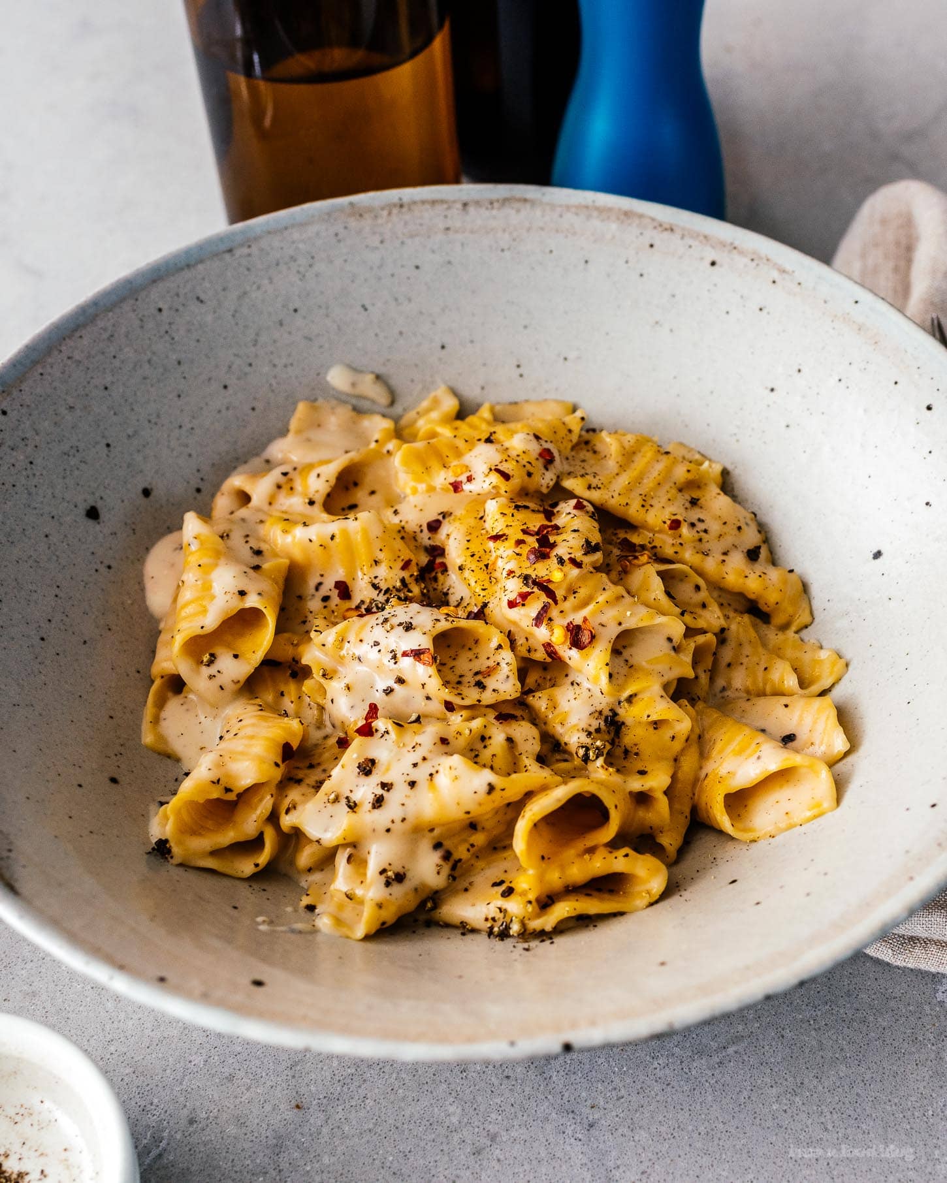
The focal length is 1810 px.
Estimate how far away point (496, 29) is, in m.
0.56
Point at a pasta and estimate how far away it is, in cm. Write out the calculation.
Location: (479, 667)
Edges: (151, 667), (843, 672)
Size in pixels = √((843 − 151)² + (672 − 667)²) = 692 px
Actual size ≈ 16.5 cm
Distance = focal length × actual size ÷ size in pixels = 1810 × 16.5 ÷ 692 = 43.2 cm
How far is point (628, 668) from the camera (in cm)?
42.9
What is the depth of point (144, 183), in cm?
64.3
